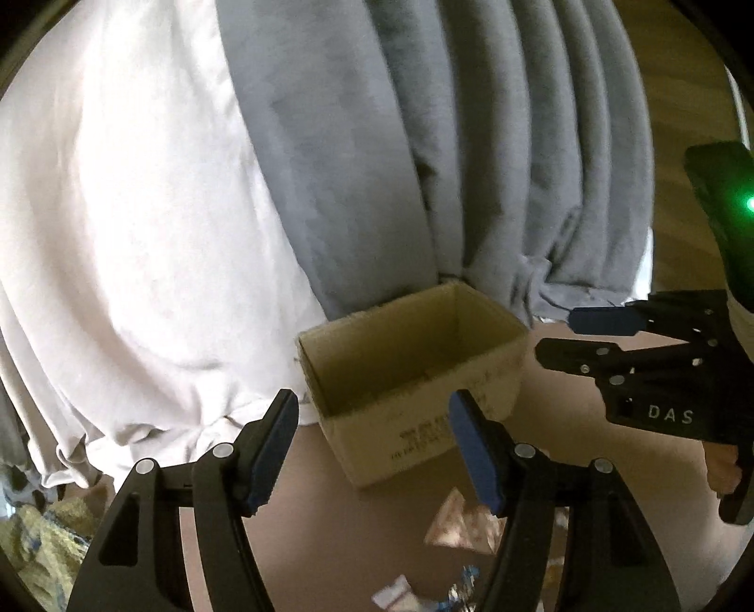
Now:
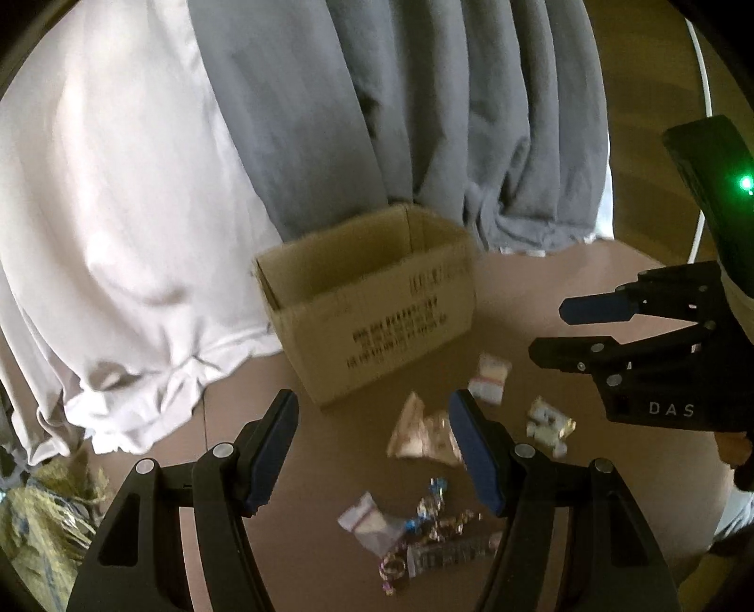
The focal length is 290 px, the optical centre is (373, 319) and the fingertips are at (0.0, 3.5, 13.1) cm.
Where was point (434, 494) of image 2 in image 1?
[465, 580]
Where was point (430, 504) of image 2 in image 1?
[461, 588]
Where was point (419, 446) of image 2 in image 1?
[455, 538]
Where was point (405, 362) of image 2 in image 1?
[449, 448]
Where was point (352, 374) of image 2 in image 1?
[395, 463]
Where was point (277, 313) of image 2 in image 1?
[328, 417]
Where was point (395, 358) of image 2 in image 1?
[438, 446]
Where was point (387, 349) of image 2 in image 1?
[432, 441]
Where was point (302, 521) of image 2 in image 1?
[337, 596]
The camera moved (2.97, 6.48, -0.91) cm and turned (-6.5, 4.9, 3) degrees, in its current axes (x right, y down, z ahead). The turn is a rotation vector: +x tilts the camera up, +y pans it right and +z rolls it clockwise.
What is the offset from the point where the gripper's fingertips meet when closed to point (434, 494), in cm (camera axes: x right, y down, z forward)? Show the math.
Same point in image 1: (465, 580)
Lens distortion: too large to triangulate
Depth: about 23.2 cm
Right of the camera: about 5.7 cm
Down from the camera: about 16.5 cm
From the fingertips = (right, down, depth) - fingertips = (5.7, 16.5, 23.2) - (0.0, 3.5, 13.1) = (5.7, 13.0, 10.1) cm
Between the fingers? no
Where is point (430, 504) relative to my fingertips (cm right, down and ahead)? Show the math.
Same point in image 1: (461, 588)
Lens distortion: too large to triangulate
Depth: about 22.0 cm
Right of the camera: about 5.1 cm
Down from the camera: about 16.7 cm
From the fingertips = (right, down, depth) - fingertips = (5.1, 16.7, 22.0) - (0.0, 3.5, 13.1) = (5.1, 13.2, 8.9) cm
Between the fingers? no
